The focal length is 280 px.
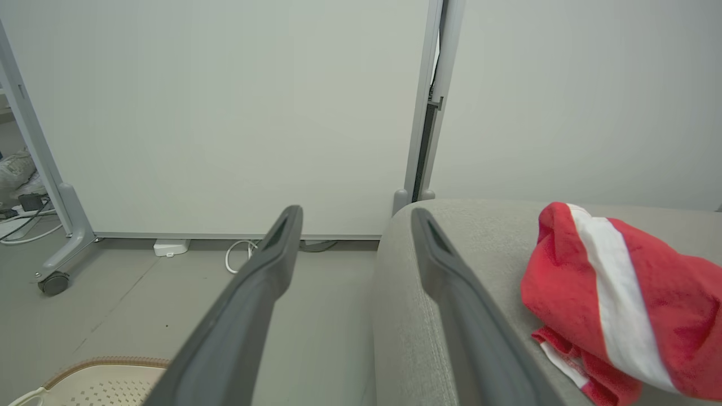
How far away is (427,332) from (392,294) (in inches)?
4.06

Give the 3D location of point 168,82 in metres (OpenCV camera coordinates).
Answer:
(-0.443, -0.277, 0.629)

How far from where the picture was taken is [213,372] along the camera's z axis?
0.054 metres

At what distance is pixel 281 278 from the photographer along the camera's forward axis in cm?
8.4

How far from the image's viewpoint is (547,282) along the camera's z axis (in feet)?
0.823

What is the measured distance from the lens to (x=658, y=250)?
0.207 meters

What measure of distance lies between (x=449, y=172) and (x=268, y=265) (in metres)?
0.763

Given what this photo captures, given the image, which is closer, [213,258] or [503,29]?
[503,29]

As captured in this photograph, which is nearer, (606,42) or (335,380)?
(335,380)

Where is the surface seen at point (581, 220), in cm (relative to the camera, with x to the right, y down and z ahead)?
(22.0, 2.0, 26.4)

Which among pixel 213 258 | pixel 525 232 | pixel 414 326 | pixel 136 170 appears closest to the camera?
pixel 414 326

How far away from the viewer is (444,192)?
80.8cm

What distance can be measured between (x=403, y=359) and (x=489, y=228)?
228 millimetres

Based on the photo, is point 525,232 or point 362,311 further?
point 362,311

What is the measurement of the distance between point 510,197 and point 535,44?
16.25 inches

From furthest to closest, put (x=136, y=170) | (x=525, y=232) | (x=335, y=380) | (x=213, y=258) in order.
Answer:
(x=213, y=258) > (x=136, y=170) > (x=335, y=380) > (x=525, y=232)

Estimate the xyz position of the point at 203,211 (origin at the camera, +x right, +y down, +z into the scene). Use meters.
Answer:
(-0.450, 0.031, 0.798)

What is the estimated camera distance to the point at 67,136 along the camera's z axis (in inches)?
26.46

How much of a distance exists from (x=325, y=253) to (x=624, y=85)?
3.115 ft

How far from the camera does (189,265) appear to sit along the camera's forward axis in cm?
81.4

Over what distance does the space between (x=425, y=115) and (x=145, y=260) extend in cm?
92.6

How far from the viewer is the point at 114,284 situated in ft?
2.413

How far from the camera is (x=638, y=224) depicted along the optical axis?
16.93 inches
